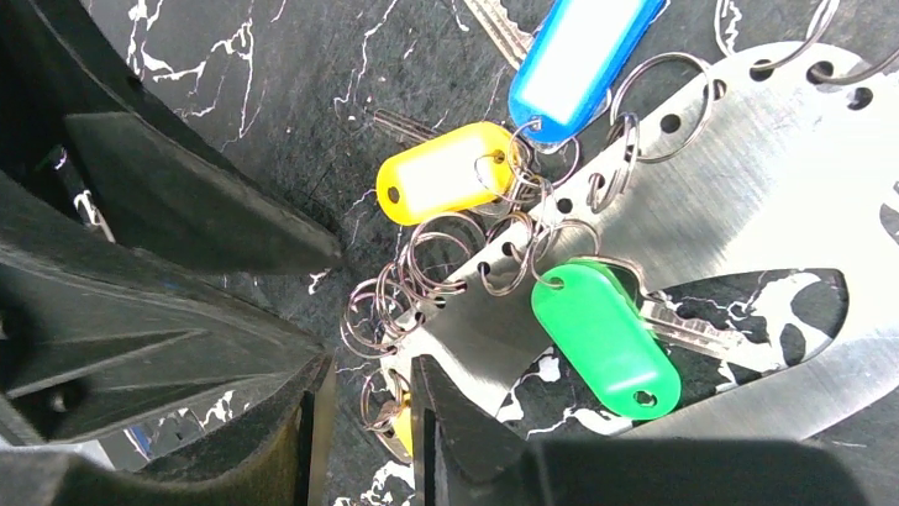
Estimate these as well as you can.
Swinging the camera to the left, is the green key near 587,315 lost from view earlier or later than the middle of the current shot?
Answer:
Earlier.
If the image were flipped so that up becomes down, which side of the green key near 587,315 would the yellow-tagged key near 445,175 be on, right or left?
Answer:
Left.
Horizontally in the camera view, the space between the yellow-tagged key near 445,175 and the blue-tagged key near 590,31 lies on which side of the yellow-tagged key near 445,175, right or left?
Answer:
Right.
